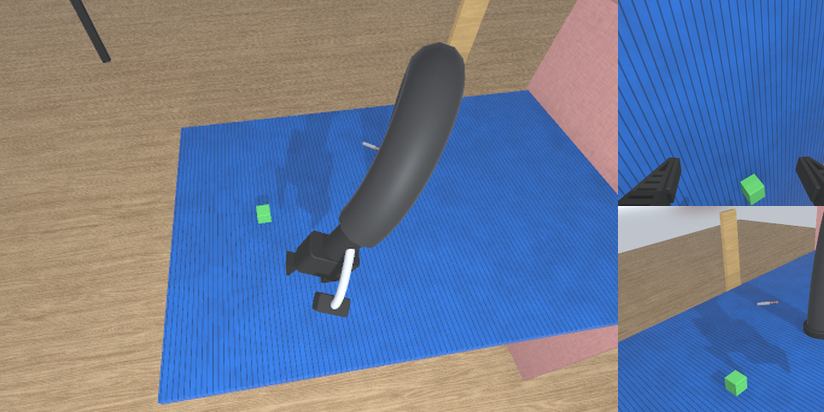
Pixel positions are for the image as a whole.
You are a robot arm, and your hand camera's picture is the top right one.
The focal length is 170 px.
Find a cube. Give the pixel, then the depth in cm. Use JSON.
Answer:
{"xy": [752, 189], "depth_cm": 32.4}

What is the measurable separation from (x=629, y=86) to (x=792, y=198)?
0.500 m

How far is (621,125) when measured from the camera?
0.200 meters

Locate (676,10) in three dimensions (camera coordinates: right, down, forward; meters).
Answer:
(-0.046, -0.096, 0.179)

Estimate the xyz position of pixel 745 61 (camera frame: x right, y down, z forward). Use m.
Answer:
(0.034, -0.057, 0.240)

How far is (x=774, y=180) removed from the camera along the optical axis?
39.9 cm

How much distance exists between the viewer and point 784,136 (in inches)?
13.71

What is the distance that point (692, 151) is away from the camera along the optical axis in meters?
0.261

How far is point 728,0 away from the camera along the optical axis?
0.198 metres

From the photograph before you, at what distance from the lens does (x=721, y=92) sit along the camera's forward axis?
24.2 centimetres

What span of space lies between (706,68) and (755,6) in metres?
0.098

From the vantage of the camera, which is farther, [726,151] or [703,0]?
[726,151]

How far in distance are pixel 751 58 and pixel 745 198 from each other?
0.297 meters

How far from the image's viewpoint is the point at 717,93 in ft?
0.787

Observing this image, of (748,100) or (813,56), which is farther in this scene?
(813,56)

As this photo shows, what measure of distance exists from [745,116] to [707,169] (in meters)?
0.108

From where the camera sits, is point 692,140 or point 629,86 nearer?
point 629,86

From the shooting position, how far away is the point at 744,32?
0.222 metres
